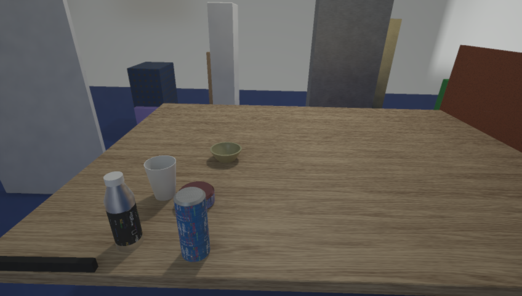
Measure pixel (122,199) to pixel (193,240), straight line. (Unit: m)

0.143 metres.

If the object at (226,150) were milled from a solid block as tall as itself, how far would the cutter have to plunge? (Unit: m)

0.034 metres.

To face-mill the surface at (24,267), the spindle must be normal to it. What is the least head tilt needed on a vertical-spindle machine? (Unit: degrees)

90°.

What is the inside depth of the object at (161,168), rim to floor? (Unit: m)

0.085 metres.

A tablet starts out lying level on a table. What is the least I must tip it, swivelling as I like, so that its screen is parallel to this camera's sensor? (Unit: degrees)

64°.

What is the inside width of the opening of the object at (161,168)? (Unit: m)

0.069 metres.

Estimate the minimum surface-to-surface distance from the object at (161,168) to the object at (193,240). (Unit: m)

0.153 metres.

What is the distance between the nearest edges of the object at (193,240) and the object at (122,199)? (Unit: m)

0.086 metres.

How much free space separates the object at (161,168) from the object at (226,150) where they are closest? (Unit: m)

0.156 metres.

